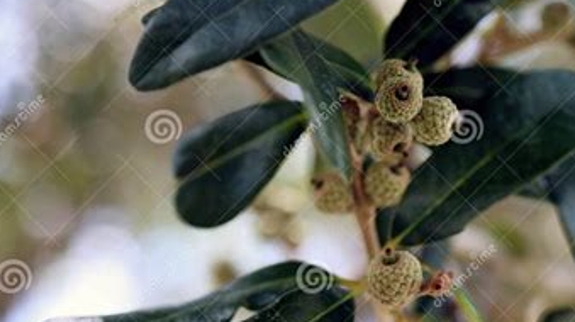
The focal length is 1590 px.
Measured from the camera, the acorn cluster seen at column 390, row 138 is 12.4 inches away.
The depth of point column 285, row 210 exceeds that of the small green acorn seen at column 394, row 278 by 5.0 inches.
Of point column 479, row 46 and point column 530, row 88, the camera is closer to point column 530, row 88.
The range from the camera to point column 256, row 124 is 13.6 inches.
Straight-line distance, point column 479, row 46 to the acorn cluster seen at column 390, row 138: 3.1 inches.
